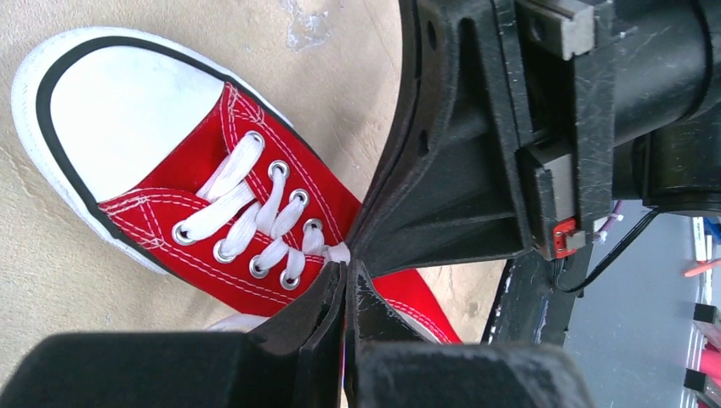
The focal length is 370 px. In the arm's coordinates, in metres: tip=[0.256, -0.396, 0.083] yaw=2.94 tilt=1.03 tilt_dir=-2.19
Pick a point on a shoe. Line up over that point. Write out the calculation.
Shoe: at (178, 163)
Going straight down, the gripper lands at: (315, 263)
Offset right in the picture ≈ -0.060 m
Offset up in the picture ≈ 0.041 m
Picture right, in the arm's axes = (cos(yaw), sin(yaw)) = (cos(2.94), sin(2.94)) = (-0.980, 0.200)
Picture up, in the arm's axes = (-sin(yaw), cos(yaw)) = (-0.200, -0.980)
Move = offset right * picture right + offset up * picture up = -0.060 * (-0.980, 0.200) + 0.041 * (-0.200, -0.980) = (0.051, -0.052) m
Goal = tip + move = (0.256, -0.396) + (0.051, -0.052) = (0.307, -0.448) m
Distance to move = sqrt(0.051^2 + (-0.052)^2) = 0.073 m
Already lined up (within 0.02 m)? 0.073 >= 0.02, so no
